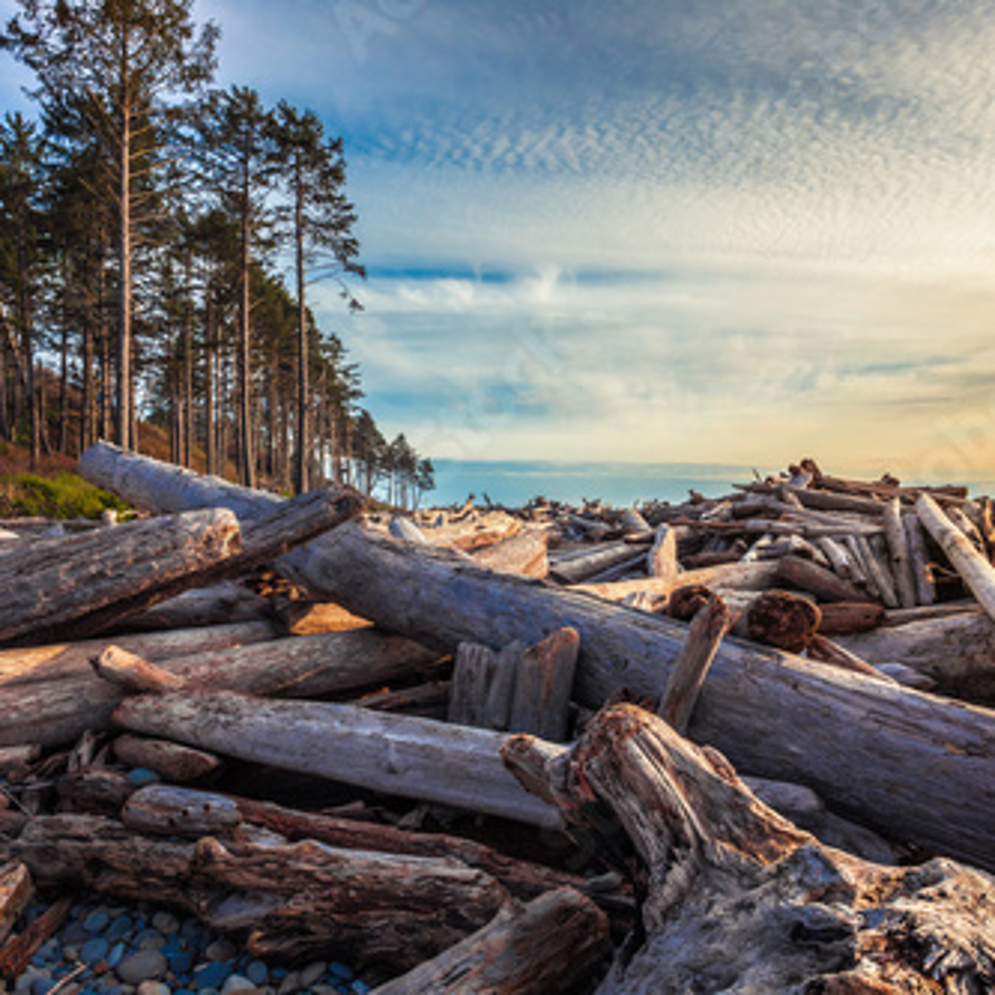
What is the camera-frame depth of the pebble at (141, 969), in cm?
260.0
